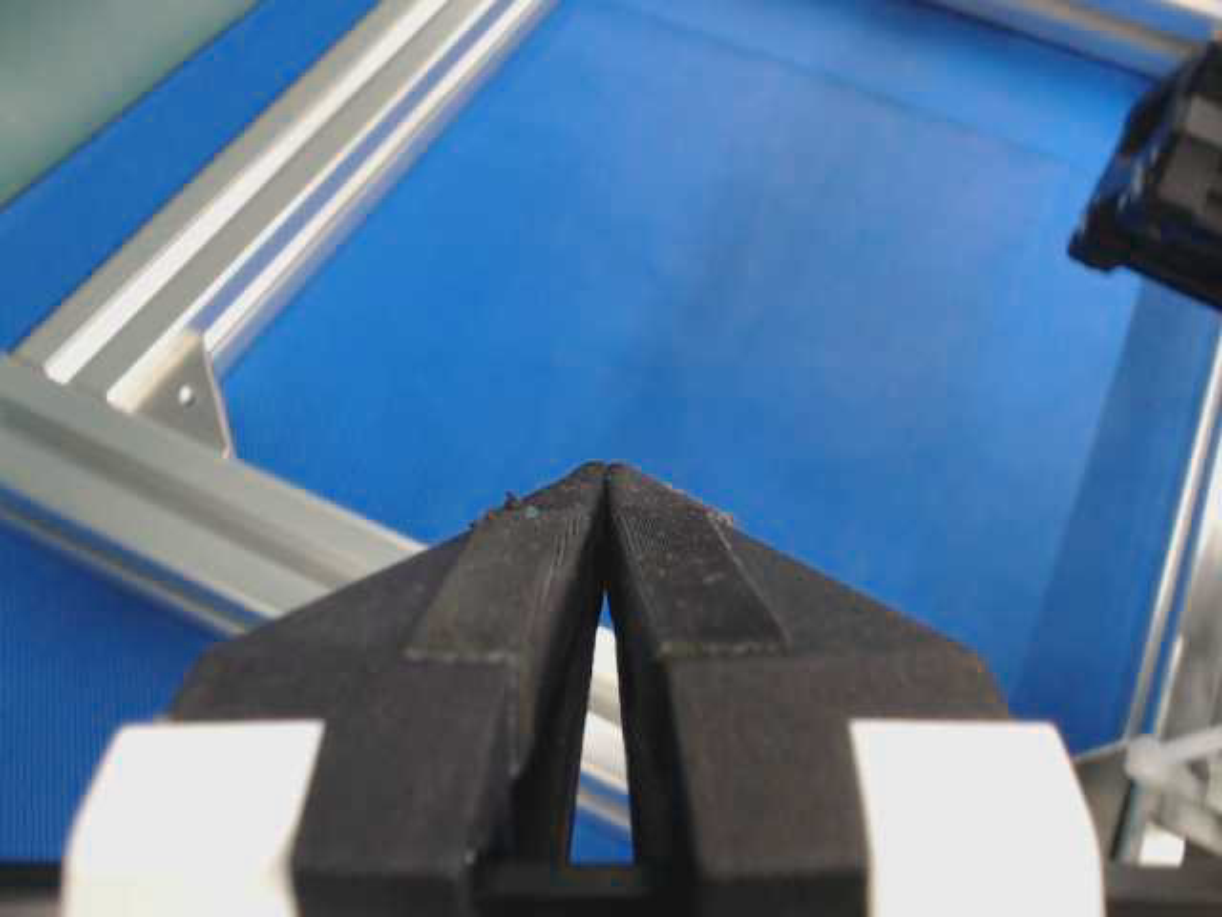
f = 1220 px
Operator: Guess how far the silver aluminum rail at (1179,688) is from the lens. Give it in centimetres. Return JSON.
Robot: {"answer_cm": 25.6}
